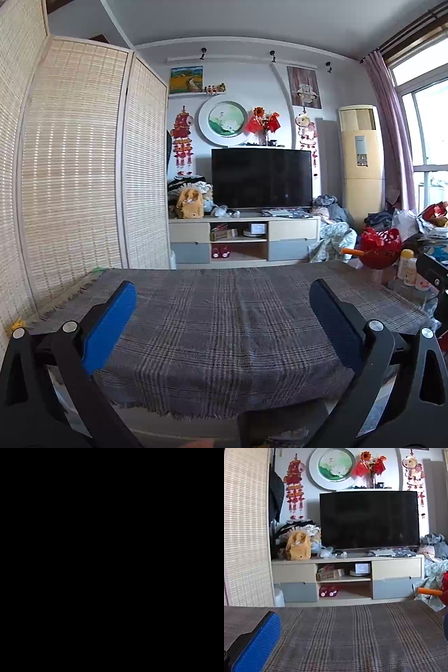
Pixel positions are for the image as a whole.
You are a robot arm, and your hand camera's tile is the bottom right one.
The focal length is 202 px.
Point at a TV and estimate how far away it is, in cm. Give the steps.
Position in the image: (368, 519)
Edge pixels: (320, 520), (418, 519)
Size in pixels = sqrt((418 - 320)^2 + (520 - 519)^2) = 98 px
Actual size: about 108.0 cm
Depth = focal length * actual size / size in pixels = 202 * 108.0 / 98 = 222.6 cm
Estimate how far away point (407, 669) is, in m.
0.366
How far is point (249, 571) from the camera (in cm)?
108.8
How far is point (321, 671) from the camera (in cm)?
37.0
